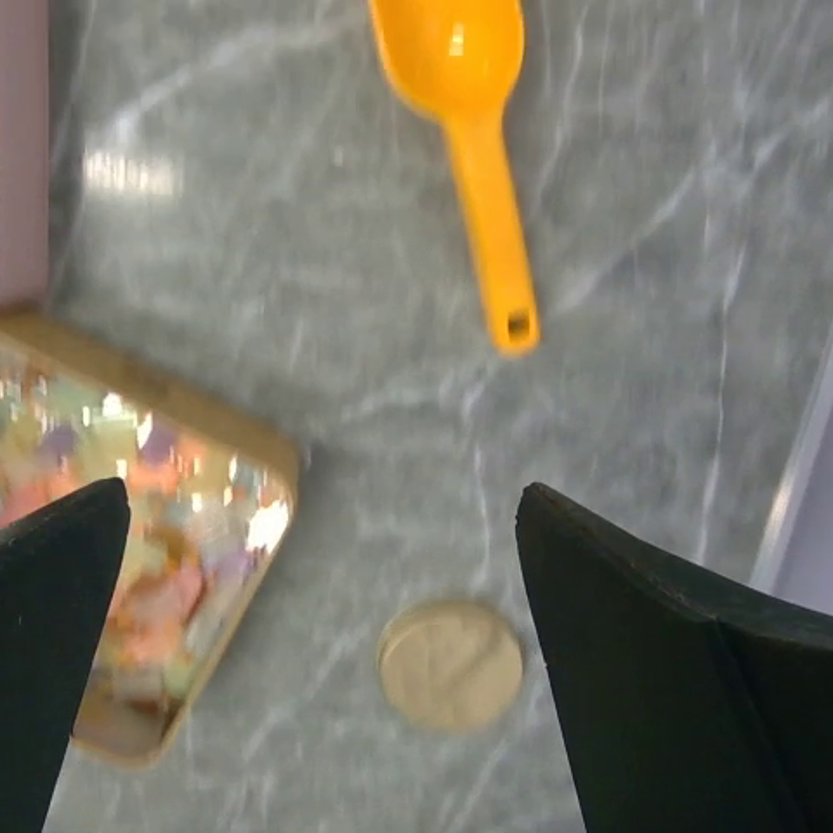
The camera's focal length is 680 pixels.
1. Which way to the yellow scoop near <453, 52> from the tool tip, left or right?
right
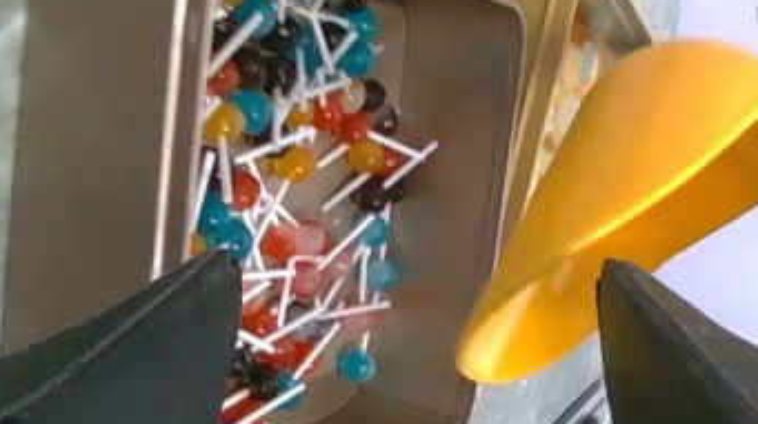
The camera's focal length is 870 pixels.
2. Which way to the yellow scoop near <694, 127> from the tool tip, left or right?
right
